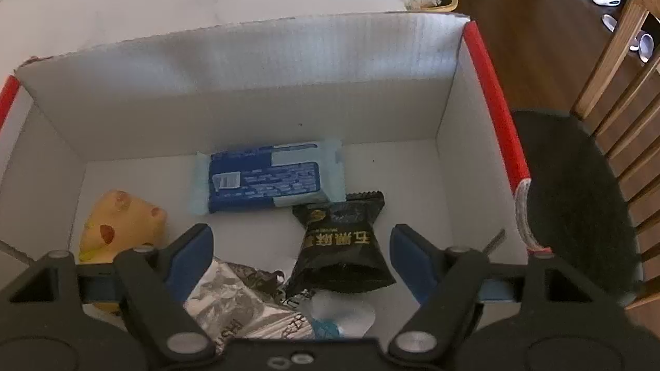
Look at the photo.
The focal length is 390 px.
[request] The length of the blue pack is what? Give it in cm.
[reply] 9.9
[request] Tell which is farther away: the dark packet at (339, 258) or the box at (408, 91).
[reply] box
